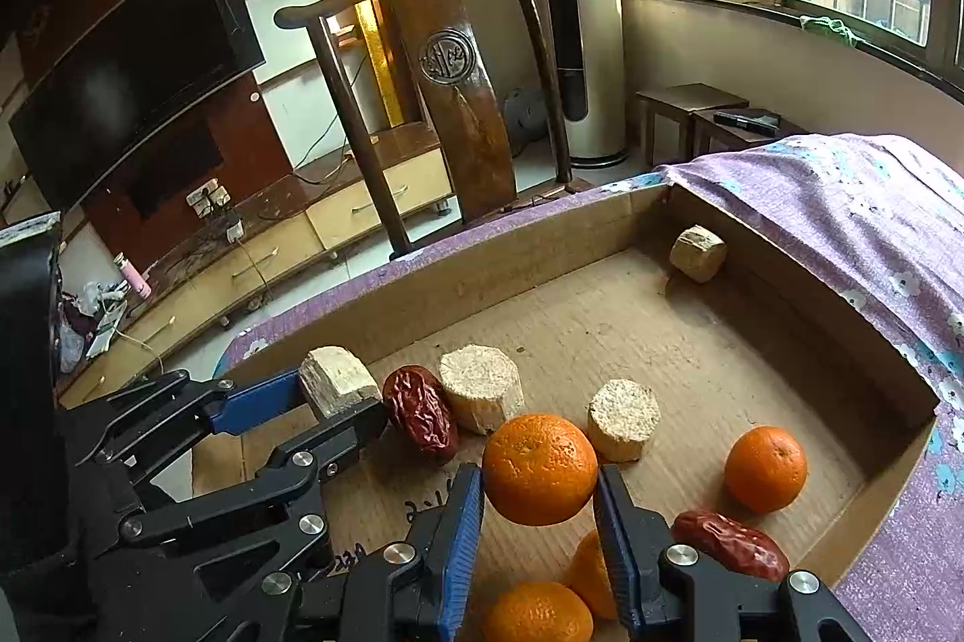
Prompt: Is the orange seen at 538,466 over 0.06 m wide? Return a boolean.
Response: false

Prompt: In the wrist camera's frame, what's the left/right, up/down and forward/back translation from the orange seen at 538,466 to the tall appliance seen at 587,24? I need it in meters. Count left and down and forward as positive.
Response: -0.212, -1.406, 1.128

